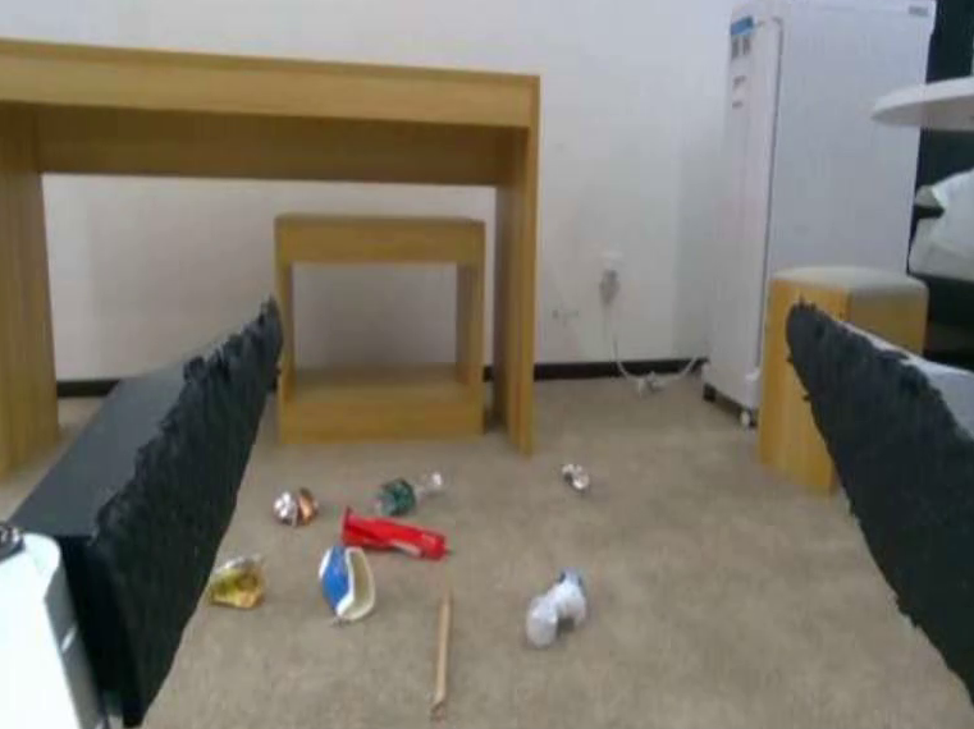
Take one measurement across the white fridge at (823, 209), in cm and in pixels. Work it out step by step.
Actual size ~ 57.4 cm
Edges: (719, 199), (910, 218)
Apparent size = sqrt((910 - 719)**2 + (218 - 199)**2) = 192 px
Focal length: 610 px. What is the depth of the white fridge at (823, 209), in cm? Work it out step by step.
Distance from the camera = focal length * actual size / apparent size = 610 * 57.4 / 192 = 182.4 cm
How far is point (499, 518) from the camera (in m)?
1.352
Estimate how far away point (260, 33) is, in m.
1.983
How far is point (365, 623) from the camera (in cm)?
101.2
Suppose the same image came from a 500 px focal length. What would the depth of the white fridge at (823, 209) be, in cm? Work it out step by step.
Distance from the camera = focal length * actual size / apparent size = 500 * 57.4 / 192 = 149.5 cm
